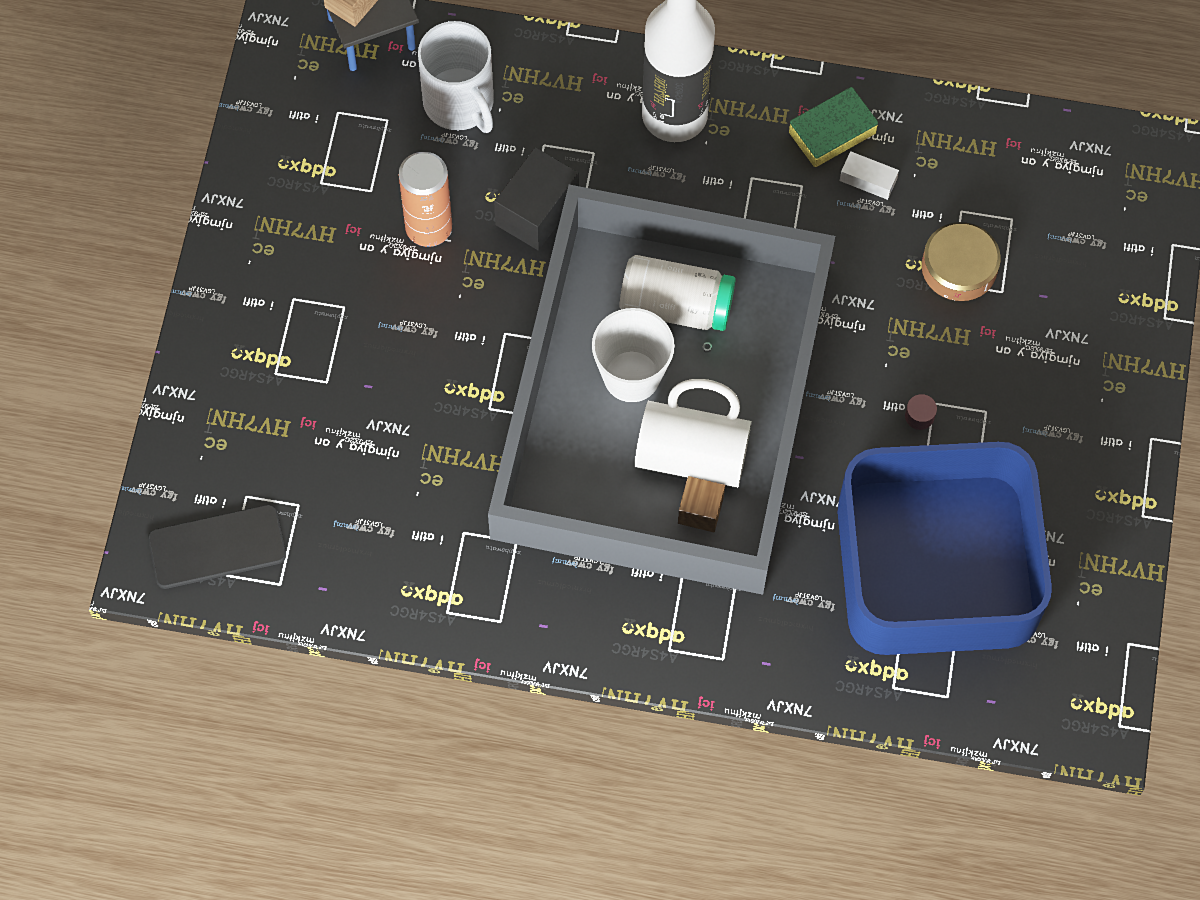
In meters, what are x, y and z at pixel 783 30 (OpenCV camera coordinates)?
(0.268, -0.613, 4.190)

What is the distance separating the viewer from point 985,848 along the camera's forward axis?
3729 millimetres

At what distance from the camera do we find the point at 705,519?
306.9cm

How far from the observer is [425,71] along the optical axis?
319.6cm

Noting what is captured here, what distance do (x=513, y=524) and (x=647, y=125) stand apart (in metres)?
0.531

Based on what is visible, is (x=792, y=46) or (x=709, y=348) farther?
(x=792, y=46)

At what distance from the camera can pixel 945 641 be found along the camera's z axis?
3020 mm

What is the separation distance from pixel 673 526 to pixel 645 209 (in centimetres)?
35.5

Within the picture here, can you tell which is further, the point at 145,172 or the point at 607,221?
the point at 145,172

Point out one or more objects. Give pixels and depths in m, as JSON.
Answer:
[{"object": "mug", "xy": [694, 438], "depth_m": 3.062}, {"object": "phone", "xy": [216, 546], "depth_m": 3.083}]

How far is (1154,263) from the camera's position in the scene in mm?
3228

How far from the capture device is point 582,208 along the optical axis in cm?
319.3

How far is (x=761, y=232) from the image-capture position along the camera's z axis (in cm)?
315.6

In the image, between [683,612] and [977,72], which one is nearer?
[683,612]

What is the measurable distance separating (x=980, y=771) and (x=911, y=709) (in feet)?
2.540

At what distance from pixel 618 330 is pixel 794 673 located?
1.384ft

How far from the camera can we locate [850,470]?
119.47 inches

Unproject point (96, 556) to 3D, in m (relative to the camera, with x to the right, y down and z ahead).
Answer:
(-0.680, 0.144, 3.874)
